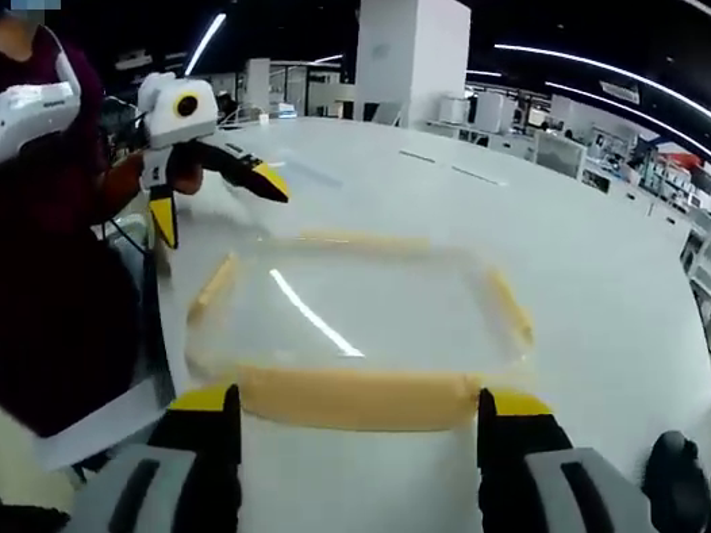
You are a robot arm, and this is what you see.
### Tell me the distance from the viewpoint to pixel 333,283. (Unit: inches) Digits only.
8

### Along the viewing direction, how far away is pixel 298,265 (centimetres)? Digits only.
22

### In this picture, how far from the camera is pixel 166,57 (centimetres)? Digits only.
397

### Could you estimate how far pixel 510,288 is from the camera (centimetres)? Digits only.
21

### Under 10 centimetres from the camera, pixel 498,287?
nope

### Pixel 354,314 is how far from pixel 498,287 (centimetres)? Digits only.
12

